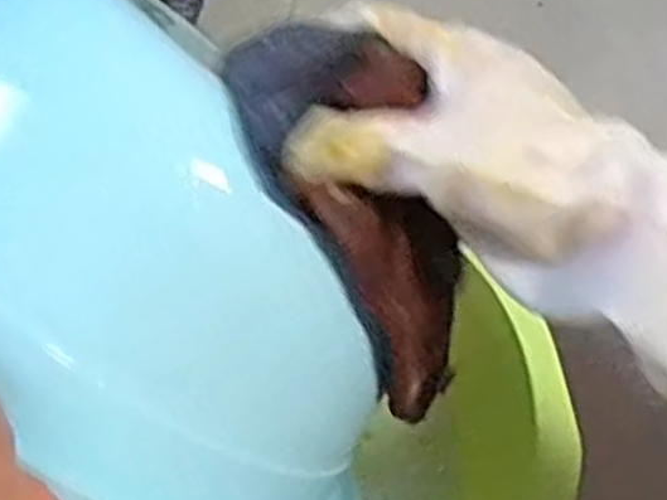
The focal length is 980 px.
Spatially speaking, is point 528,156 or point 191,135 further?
point 191,135

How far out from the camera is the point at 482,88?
1.180ft

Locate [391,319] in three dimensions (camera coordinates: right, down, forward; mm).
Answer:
(24, 28, 397)

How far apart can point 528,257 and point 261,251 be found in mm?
146

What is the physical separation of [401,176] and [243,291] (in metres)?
0.128

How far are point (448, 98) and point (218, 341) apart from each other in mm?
160

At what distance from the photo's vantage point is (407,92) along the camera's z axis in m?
0.359

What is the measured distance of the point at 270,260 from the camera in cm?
45.8

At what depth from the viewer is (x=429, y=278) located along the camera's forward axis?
0.405 m

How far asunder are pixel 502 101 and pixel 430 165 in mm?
39

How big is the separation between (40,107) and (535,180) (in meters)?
0.225

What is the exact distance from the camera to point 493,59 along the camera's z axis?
0.368 m

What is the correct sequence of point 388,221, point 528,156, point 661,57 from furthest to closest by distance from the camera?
point 661,57
point 388,221
point 528,156

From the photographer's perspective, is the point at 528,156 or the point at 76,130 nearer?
the point at 528,156

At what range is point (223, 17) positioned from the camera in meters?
0.919

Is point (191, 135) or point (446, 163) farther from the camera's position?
point (191, 135)

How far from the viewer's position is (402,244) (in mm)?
385

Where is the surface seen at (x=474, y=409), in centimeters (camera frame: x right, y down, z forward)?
(10.0, 11.3, 68.8)

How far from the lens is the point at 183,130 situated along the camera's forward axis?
450 millimetres

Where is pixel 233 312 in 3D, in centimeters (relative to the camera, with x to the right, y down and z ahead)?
(-4.6, 2.9, 44.9)

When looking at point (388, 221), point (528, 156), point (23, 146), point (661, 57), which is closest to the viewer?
point (528, 156)

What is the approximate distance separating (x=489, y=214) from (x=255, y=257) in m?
0.145

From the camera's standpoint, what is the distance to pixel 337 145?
35.3cm
